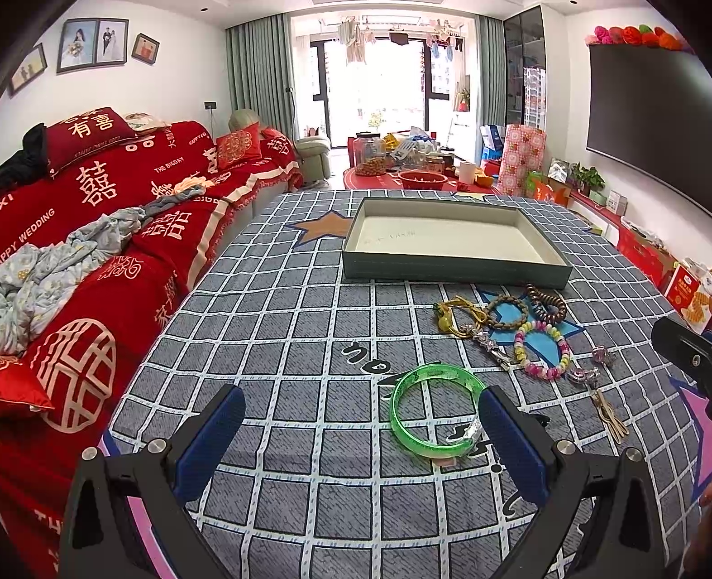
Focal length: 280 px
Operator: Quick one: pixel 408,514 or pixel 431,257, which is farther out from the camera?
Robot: Pixel 431,257
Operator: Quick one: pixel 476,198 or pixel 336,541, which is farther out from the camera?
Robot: Pixel 476,198
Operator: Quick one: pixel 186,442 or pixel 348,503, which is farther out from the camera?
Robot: Pixel 348,503
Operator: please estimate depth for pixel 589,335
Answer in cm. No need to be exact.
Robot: Approx. 22 centimetres
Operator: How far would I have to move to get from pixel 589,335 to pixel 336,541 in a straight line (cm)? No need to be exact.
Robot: Approx. 30 centimetres
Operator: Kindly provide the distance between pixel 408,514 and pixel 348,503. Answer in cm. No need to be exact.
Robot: Approx. 4 centimetres
